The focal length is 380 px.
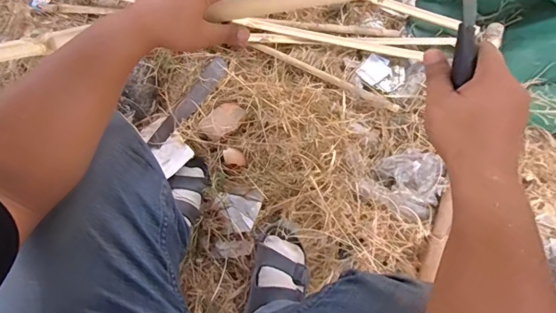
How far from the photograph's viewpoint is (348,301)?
0.430 metres

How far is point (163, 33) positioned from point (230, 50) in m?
0.554

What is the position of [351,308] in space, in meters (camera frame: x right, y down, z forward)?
(0.072, 0.155, 0.424)

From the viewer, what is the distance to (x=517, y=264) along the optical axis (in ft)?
1.032

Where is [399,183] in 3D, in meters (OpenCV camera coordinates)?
(0.238, 0.051, 0.819)

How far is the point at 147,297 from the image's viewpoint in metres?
0.418

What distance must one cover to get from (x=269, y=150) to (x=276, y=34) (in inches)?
12.04

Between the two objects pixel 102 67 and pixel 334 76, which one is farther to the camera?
pixel 334 76

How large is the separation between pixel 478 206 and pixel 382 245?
46.5 cm

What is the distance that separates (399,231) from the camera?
2.638 feet

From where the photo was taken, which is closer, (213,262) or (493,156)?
(493,156)

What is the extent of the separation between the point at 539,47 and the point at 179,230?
90.1 centimetres

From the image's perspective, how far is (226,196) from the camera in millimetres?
783

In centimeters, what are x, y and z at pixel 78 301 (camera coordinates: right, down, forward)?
(-20.5, 14.8, 37.6)

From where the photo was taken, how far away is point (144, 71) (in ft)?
2.649

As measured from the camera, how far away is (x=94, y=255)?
0.384 metres

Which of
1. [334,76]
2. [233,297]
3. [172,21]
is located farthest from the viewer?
[334,76]

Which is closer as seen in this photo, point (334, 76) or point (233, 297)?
point (233, 297)

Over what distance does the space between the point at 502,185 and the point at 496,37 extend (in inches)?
30.23

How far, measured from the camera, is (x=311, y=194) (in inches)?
31.76

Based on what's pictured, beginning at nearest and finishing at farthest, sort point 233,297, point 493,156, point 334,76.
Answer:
point 493,156
point 233,297
point 334,76

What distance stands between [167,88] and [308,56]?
13.83 inches

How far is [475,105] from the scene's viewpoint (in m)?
0.364
